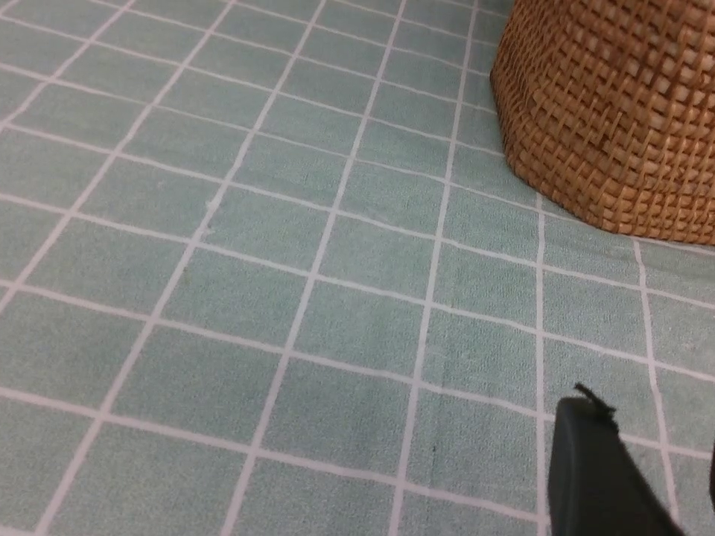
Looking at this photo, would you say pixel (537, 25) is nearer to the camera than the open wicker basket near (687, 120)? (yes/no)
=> no
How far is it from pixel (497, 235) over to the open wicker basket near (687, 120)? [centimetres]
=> It comes to 9.2 cm.
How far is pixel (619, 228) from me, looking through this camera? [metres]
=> 0.317 m.
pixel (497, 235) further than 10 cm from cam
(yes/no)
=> yes
